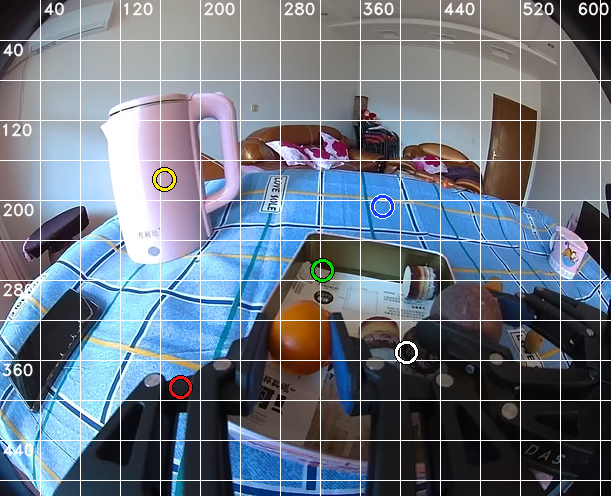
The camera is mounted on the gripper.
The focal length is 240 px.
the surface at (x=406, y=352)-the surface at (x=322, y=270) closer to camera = surface at (x=406, y=352)
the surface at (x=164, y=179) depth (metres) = 0.235
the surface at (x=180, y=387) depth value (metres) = 0.067
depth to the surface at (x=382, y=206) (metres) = 0.363
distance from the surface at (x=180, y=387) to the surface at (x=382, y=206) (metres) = 0.372
